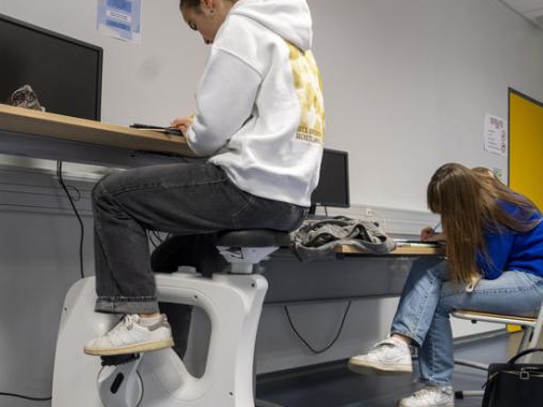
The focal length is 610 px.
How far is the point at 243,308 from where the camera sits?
132 cm

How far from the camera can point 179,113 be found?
232 cm

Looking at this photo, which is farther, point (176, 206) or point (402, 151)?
point (402, 151)

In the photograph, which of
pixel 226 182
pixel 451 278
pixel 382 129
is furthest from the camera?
pixel 382 129

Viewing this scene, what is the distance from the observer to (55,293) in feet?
6.44

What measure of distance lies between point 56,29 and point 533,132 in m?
3.98

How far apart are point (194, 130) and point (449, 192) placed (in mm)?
1147

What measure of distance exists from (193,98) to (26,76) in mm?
800

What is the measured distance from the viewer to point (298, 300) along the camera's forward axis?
7.99ft

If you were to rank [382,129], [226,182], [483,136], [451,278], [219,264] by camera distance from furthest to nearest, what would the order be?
[483,136]
[382,129]
[451,278]
[219,264]
[226,182]

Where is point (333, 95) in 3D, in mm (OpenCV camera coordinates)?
(305, -529, 2978)

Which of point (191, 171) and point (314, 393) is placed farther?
point (314, 393)

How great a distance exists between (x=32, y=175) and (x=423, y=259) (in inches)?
54.7

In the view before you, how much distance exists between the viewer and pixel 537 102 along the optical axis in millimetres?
4897

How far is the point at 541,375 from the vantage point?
71.3 inches

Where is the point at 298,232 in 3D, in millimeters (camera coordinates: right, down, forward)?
(83, 89, 1853)

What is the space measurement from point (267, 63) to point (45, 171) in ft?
3.06

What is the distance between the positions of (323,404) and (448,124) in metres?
2.20

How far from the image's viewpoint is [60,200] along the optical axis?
1953 mm

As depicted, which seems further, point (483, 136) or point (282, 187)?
point (483, 136)

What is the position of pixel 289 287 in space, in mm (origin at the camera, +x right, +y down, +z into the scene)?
(82, 373, 2687)

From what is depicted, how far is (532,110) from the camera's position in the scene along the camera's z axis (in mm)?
4829

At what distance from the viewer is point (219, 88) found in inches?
50.5
